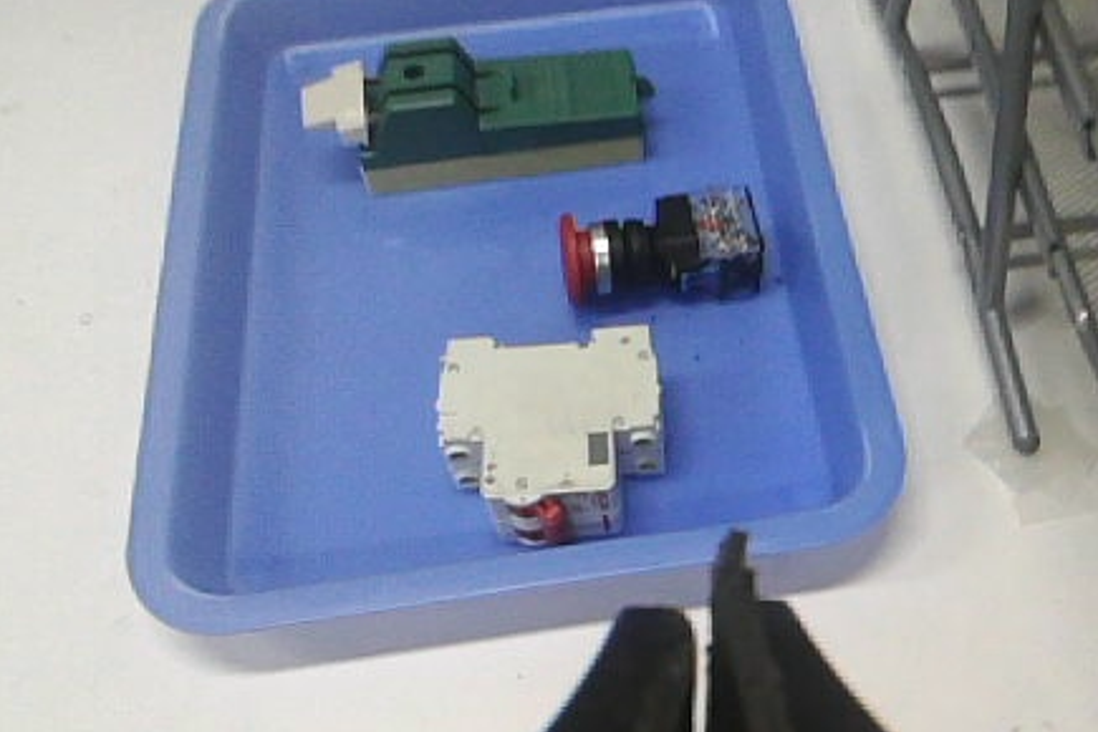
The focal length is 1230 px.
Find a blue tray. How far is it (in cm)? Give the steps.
Pixel: (299, 498)
Opposite edges: (158, 325), (848, 253)
Span in the image = √((848 − 158)² + (325 − 253)²) = 694 px
Actual span ≈ 25.8 cm
Depth = focal length × actual span ÷ span in the image = 1230 × 25.8 ÷ 694 = 45.7 cm
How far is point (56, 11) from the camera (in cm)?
59.9
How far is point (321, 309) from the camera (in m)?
0.49
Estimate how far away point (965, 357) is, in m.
0.47
